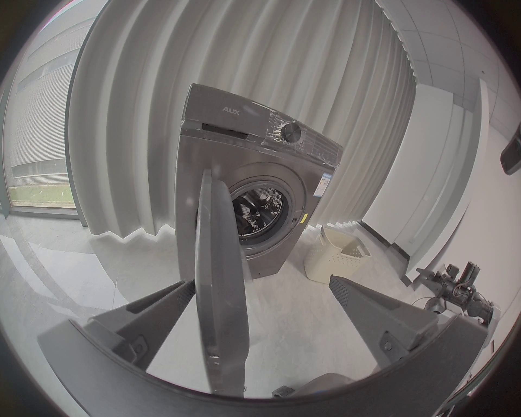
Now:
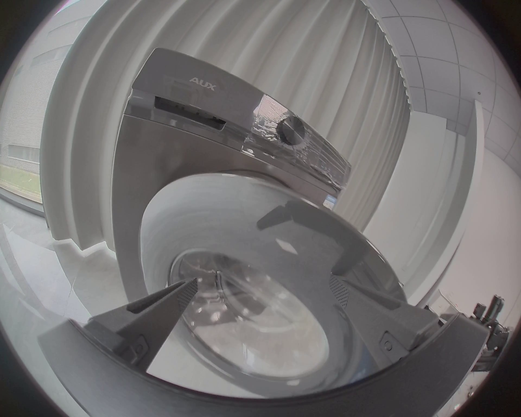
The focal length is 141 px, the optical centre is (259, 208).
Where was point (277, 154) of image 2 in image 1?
[282, 149]
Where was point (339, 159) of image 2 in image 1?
[331, 145]
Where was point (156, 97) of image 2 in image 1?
[203, 123]
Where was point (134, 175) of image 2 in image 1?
[192, 173]
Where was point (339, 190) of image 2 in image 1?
[334, 168]
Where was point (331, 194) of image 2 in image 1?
[327, 172]
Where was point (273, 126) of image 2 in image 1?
[279, 132]
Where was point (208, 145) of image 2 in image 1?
[238, 149]
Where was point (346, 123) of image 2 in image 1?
[347, 102]
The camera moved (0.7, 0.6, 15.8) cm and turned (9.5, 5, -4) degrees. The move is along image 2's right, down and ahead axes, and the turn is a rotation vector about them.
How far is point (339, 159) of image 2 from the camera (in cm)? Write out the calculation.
In image 1: (331, 145)
Lens distortion: too large to triangulate
Estimated depth ~ 37.0 cm
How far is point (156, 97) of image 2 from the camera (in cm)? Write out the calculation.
In image 1: (203, 123)
Lens distortion: too large to triangulate
Estimated depth ~ 14.6 cm
